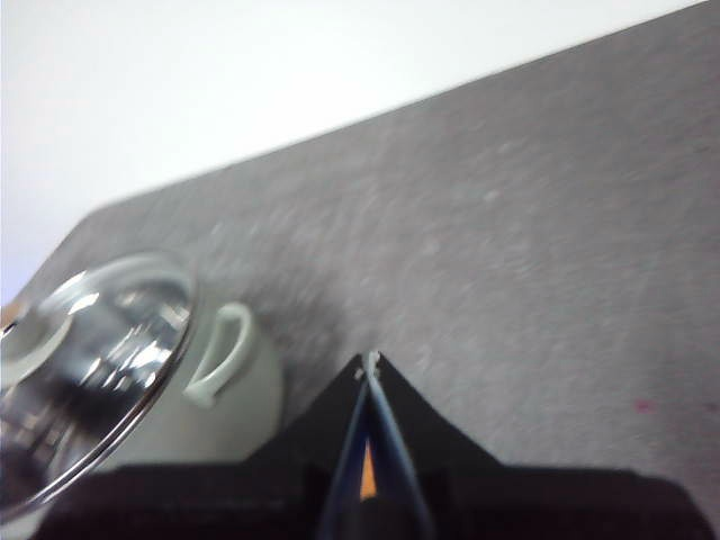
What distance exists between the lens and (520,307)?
410 mm

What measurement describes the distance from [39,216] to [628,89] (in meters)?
1.14

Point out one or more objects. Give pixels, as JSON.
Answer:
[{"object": "potato", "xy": [368, 478]}]

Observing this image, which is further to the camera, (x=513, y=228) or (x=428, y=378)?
(x=513, y=228)

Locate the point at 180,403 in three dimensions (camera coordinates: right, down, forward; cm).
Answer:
(-12.0, 8.6, 32.4)

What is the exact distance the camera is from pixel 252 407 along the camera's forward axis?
376 millimetres

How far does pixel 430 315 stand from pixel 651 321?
0.556ft

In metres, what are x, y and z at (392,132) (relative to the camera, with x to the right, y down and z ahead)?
(0.033, -0.194, 0.721)

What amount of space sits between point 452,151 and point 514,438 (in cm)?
37.7

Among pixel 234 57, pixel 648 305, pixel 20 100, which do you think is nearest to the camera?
pixel 648 305

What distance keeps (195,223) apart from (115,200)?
13.67 inches

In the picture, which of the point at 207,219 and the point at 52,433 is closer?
the point at 52,433

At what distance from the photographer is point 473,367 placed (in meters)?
0.39

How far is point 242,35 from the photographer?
0.73m

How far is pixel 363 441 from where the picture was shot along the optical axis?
11.7 centimetres

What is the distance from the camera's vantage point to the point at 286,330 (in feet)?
1.69

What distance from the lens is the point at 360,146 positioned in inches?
28.68

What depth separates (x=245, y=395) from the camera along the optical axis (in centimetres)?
37.1
